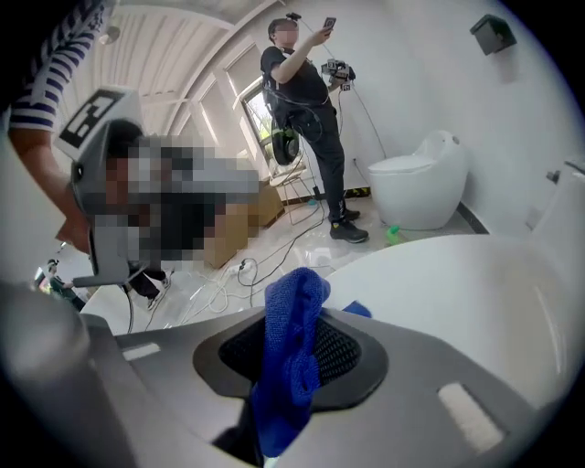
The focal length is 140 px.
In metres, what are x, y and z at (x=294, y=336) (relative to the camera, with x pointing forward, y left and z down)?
(0.078, -0.001, 0.068)

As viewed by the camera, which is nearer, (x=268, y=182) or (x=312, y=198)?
(x=268, y=182)

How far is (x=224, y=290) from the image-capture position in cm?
96.3

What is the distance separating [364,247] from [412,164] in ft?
1.970

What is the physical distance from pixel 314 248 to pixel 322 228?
272 millimetres

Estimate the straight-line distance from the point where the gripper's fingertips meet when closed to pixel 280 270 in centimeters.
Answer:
88.5

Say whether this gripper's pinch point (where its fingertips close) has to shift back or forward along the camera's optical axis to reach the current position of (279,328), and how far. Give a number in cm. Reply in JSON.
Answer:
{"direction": "back", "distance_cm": 3.1}

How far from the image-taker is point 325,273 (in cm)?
78.7

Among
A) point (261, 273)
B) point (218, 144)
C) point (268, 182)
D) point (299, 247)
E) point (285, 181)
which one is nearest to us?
point (261, 273)

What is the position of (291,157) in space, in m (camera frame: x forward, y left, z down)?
(1.083, 0.013, -0.643)

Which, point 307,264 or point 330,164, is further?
point 307,264

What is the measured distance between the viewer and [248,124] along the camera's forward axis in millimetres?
1879

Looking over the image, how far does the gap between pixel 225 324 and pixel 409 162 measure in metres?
1.072

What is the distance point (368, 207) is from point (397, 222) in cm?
48.3

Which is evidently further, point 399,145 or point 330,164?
point 399,145

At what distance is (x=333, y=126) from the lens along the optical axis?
0.718 m

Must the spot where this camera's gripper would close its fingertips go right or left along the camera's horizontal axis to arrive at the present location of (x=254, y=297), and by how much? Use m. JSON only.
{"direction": "left", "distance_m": 0.234}

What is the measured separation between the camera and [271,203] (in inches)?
68.33

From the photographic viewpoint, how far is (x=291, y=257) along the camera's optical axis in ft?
3.418

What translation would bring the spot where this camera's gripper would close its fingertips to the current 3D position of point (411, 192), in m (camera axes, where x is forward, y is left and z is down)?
(0.542, -0.710, -0.296)

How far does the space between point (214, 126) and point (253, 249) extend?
2660 millimetres

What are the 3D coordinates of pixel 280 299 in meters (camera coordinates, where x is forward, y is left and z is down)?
(0.081, 0.008, 0.041)

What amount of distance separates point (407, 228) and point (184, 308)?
185.0cm

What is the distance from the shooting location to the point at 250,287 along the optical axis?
35.58 inches

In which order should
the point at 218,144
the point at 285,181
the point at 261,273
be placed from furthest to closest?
the point at 218,144
the point at 285,181
the point at 261,273

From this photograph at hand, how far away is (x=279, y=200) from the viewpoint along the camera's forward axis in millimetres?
1860

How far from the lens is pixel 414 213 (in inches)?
27.97
